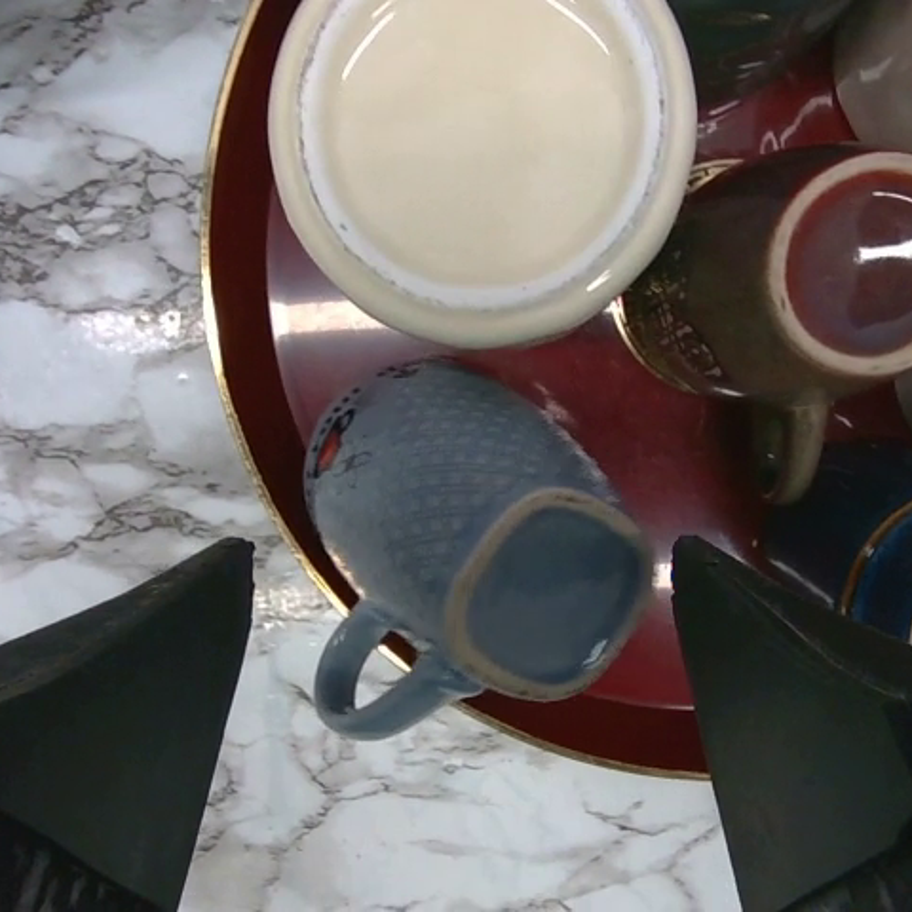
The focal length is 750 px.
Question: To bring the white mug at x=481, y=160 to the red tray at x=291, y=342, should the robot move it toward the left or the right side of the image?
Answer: left

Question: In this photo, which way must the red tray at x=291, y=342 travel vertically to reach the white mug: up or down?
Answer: up

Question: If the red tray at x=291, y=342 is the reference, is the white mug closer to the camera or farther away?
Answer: closer

